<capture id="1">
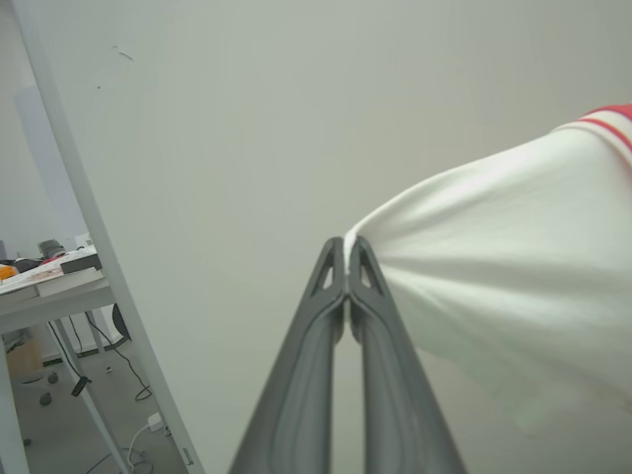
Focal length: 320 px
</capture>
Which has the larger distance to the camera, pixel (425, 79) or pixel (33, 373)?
Pixel (33, 373).
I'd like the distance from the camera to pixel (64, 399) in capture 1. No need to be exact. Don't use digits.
One hundred eighty-three centimetres.
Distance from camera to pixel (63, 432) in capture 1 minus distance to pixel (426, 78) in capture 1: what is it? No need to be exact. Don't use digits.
One hundred seventeen centimetres.
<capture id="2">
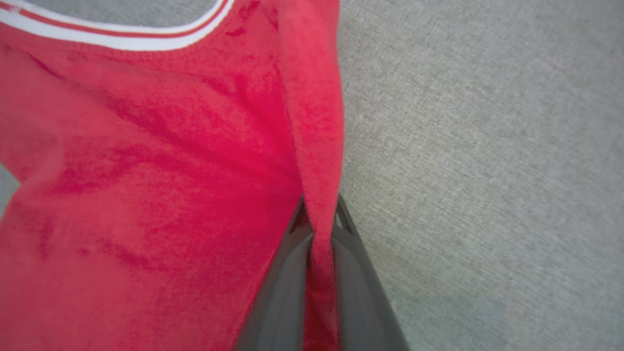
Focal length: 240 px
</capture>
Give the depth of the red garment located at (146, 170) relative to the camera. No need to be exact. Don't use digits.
Twelve centimetres.
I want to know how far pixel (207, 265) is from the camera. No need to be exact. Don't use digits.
Eleven centimetres.
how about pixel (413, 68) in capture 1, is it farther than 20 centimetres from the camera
Yes.
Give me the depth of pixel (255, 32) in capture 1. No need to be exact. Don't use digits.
Thirty-five centimetres.
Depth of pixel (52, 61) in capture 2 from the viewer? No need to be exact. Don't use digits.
Twelve centimetres.
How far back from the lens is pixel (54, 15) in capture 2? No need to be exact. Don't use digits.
Thirteen centimetres.
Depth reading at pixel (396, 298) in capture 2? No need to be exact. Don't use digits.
Eleven centimetres.
